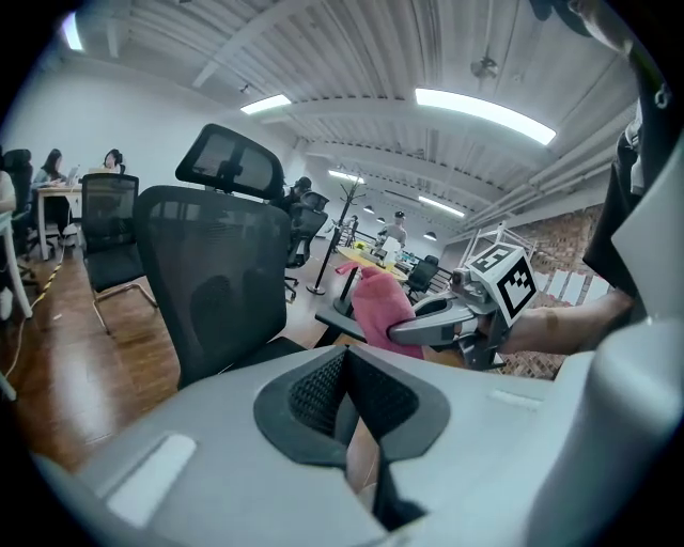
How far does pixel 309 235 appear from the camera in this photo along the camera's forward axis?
5.497ft

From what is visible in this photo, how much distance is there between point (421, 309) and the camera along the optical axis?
0.231 m

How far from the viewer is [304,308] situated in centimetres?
177.3

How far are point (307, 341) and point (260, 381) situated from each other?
1424 millimetres

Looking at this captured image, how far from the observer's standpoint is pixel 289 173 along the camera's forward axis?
3960mm

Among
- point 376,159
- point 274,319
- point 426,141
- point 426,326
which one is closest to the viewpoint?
point 426,326

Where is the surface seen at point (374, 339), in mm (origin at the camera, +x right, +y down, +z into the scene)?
(44, 93, 210)

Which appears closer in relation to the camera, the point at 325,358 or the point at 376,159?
the point at 325,358

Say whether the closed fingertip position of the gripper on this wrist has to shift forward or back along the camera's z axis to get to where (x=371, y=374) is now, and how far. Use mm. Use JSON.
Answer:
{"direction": "back", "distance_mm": 29}

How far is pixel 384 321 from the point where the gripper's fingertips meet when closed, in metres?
0.104

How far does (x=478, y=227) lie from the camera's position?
3389 mm

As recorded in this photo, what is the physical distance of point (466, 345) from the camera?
17.4cm

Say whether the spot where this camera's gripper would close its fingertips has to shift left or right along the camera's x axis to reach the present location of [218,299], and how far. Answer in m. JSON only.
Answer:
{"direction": "left", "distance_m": 0.303}

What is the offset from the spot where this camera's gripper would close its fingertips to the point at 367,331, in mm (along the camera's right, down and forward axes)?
(26, 30, 105)

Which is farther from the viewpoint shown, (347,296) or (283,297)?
(347,296)

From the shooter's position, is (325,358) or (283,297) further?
(283,297)

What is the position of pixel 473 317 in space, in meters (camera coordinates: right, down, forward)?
(0.159, 0.056, 0.161)

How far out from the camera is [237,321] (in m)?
0.382

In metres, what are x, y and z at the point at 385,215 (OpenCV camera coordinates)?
(1.346, -1.790, 4.878)

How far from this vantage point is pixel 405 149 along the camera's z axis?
2.662 metres

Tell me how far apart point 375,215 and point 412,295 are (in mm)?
2806

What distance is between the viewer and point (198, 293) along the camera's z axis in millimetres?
280

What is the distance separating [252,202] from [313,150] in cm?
462.3

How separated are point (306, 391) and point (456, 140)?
3225 millimetres

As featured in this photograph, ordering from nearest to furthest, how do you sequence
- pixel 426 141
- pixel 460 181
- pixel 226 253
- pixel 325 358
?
pixel 325 358
pixel 226 253
pixel 426 141
pixel 460 181

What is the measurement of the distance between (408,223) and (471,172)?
2610 mm

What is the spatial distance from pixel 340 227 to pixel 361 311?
1944mm
